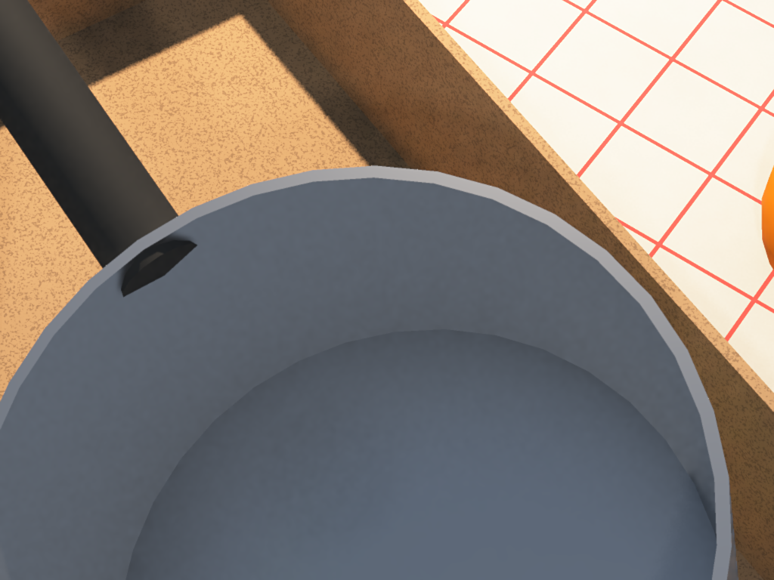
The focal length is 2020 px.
(1) Range to pixel 282,306? Measure in meters. Leave out the unit.
Solution: 0.518
(2) From the camera's point of view, is pixel 647,167 or pixel 455,533 farther away?
Solution: pixel 647,167
(3) What's the camera's distance to pixel 767,427? Measure in meters. Leave out the unit.
Solution: 0.573
(4) Can you tell how far pixel 177,223 is from the camera? Measure in meters. Leave out the unit.
Solution: 0.468
(5) I'd like the distance from the camera to pixel 737,229. Measure in meters. Leave out the unit.
Solution: 0.697
(6) Quick one: depth of pixel 710,378? Measure in meters. Leave out the unit.
Solution: 0.587
(7) Taking depth into account, what's the distance between pixel 177,223 and pixel 710,378? Measure in meters. Leave out the unit.
Solution: 0.191
(8) What is the direct line distance between pixel 647,167 and pixel 767,427? Measure in meters. Leave out the unit.
Solution: 0.159
